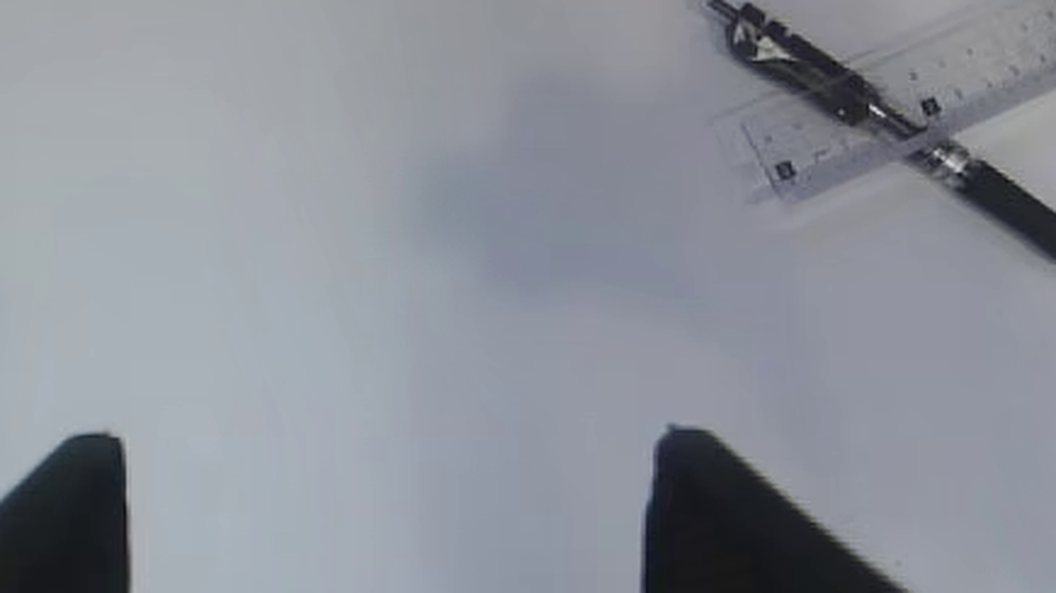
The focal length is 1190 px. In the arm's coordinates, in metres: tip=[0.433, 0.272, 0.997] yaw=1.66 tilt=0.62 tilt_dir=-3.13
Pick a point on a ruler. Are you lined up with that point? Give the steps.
Ruler: at (998, 59)
Spot straight below the gripper: (330, 510)
Error right in the picture ≈ 0.205 m
Error up in the picture ≈ 0.137 m
Picture right, in the arm's axes = (cos(yaw), sin(yaw)) = (cos(1.66), sin(1.66)) = (-0.089, 0.996)
Picture up, in the arm's axes = (-sin(yaw), cos(yaw)) = (-0.996, -0.089)
Move = error right · picture right + error up · picture up = 0.205 · (-0.089, 0.996) + 0.137 · (-0.996, -0.089) = (-0.155, 0.192) m
Target = tip + move = (0.433, 0.272) + (-0.155, 0.192) = (0.278, 0.464) m
Length of the move = √((-0.155)² + 0.192²) = 0.247 m
Lined up (within 0.02 m)? 0.247 ≥ 0.02, so no
